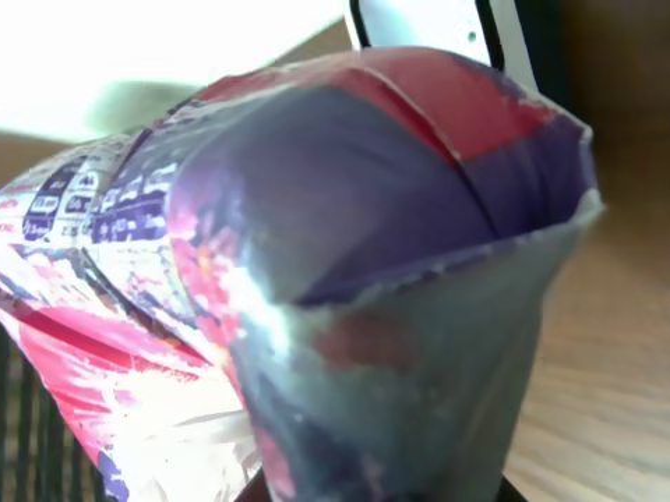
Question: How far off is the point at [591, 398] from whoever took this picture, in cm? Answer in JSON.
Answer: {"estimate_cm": 20.6}

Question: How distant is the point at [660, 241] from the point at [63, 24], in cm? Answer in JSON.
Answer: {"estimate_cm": 50.0}

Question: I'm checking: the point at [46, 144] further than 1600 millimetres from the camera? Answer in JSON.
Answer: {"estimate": false}

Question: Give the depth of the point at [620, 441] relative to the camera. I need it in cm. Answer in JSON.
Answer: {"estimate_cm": 19.5}

